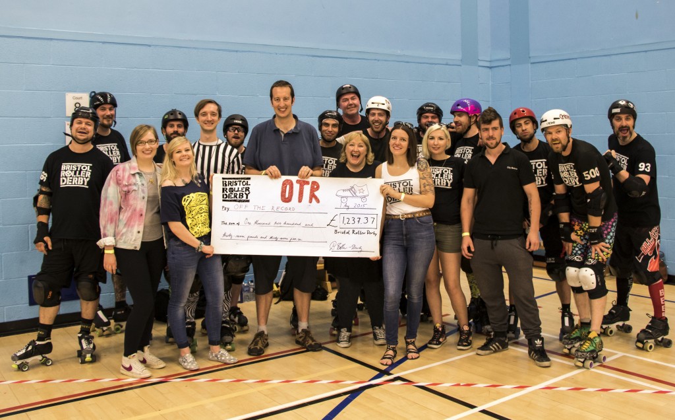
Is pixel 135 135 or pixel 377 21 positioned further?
pixel 377 21

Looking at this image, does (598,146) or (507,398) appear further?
(598,146)

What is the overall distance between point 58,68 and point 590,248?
4.57 metres

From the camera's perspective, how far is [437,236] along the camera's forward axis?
4422 mm

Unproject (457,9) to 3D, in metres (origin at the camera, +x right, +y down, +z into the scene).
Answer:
(1.53, -2.55, 7.64)

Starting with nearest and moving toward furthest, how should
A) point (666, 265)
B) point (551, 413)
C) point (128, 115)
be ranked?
point (551, 413) → point (128, 115) → point (666, 265)

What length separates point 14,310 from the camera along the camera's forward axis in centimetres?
517

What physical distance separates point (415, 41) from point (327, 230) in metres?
3.87

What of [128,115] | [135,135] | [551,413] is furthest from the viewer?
[128,115]

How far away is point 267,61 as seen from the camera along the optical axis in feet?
20.4

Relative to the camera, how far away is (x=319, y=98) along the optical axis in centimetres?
655

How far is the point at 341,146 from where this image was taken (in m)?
4.82

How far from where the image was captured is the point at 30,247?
17.0 ft

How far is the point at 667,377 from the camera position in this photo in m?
3.79

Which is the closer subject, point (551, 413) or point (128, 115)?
point (551, 413)

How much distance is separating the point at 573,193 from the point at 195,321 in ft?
10.1

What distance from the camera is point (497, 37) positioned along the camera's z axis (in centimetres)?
784

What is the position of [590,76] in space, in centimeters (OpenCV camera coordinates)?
(298, -157, 706)

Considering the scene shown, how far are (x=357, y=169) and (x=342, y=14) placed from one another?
313cm

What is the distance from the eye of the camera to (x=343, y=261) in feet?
14.4

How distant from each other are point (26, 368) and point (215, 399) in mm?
1543

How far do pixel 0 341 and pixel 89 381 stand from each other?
153 cm

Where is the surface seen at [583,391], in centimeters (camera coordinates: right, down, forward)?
(148, 108, 359)
